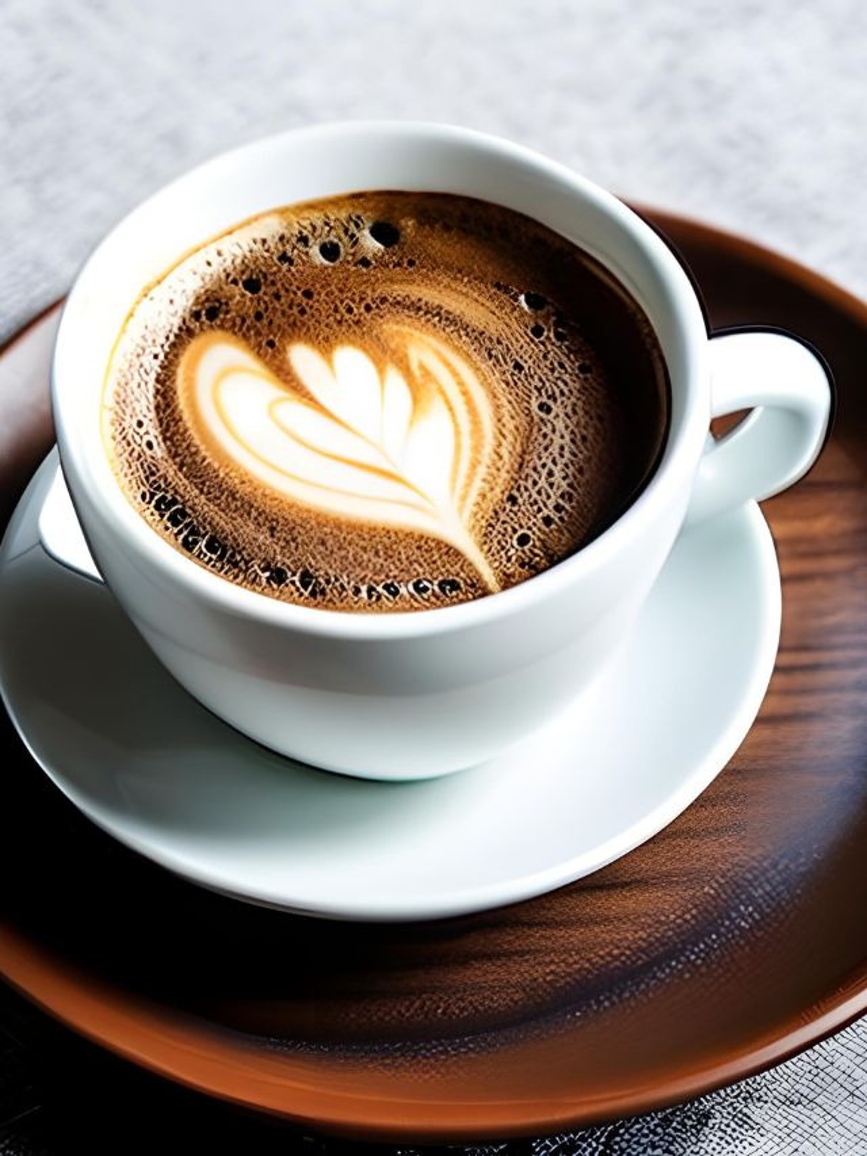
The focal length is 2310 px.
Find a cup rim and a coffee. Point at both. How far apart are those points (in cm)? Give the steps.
Cup rim: at (398, 618), depth ≈ 30.7 cm
Coffee: at (384, 400), depth ≈ 34.8 cm
Gap in the image plane ≈ 3.2 cm
Depth gap = 34.8 − 30.7 = 4.1 cm
Distance = √(gap in the image plane² + depth gap²) = √(3.2² + 4.1²) = 5.2 cm
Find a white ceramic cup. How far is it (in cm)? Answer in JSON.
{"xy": [470, 643], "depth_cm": 31.0}
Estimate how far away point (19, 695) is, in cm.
35.0
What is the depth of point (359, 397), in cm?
34.8
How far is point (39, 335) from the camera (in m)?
0.401
